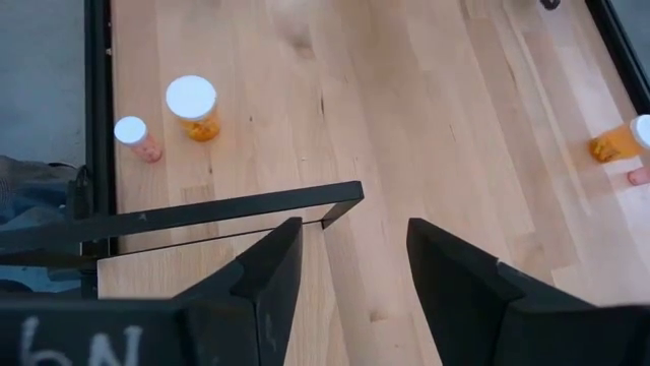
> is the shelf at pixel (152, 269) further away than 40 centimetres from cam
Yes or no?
No
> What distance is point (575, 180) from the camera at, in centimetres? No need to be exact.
44 centimetres, roughly.
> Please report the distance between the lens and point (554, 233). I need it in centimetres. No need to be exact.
Depth: 41 centimetres.
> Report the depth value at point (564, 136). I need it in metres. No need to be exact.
That's 0.46 metres.
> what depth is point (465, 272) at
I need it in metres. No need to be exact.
It's roughly 0.07 metres from the lens.
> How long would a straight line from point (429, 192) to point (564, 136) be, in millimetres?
The distance is about 231 millimetres.
